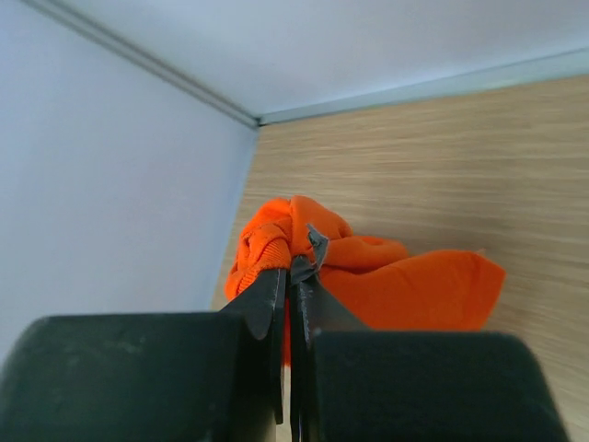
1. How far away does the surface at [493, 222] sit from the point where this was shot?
377 mm
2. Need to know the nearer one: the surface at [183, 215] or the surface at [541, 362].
the surface at [541, 362]
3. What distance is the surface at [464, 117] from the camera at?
432 mm
